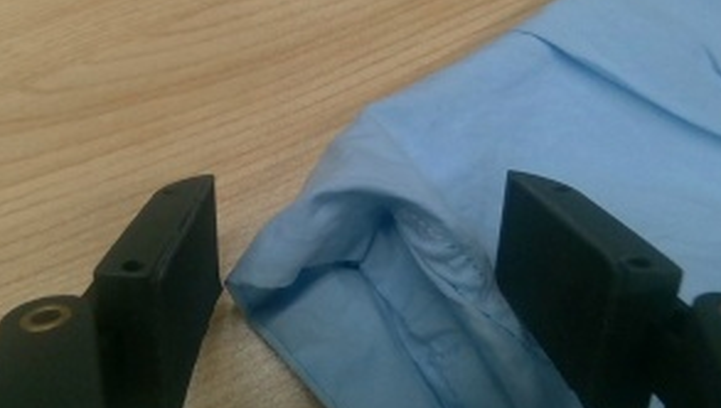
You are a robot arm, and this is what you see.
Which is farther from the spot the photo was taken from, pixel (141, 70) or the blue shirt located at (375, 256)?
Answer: pixel (141, 70)
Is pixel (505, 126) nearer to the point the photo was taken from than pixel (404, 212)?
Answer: nope
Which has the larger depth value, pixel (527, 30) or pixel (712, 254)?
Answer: pixel (527, 30)
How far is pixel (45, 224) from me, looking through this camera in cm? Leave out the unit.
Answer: 11.0
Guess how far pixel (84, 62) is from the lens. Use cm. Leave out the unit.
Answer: 12.7
